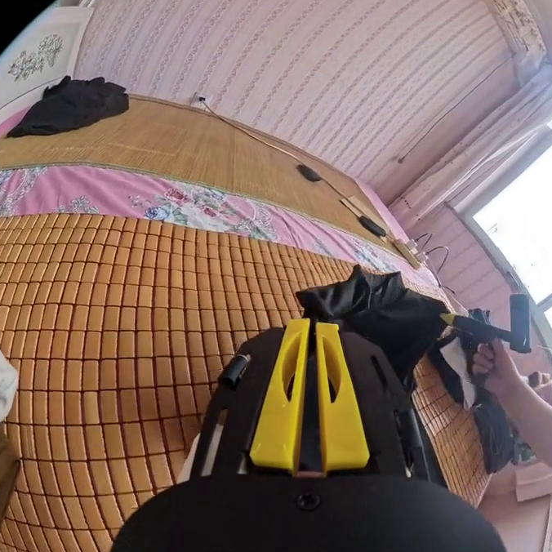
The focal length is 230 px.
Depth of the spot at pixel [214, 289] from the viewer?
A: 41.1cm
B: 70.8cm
A
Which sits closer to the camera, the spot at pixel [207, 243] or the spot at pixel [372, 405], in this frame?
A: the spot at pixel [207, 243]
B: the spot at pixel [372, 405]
B
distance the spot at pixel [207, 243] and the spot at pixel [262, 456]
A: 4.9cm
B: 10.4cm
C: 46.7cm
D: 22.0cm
C
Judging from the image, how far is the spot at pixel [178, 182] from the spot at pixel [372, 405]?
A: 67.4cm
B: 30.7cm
A
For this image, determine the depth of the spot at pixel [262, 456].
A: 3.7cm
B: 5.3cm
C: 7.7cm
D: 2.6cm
B
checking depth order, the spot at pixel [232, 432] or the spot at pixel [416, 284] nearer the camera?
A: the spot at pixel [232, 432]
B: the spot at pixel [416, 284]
A
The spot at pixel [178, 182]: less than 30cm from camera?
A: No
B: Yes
A
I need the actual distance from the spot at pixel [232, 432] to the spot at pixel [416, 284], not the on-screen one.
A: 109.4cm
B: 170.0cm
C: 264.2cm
A
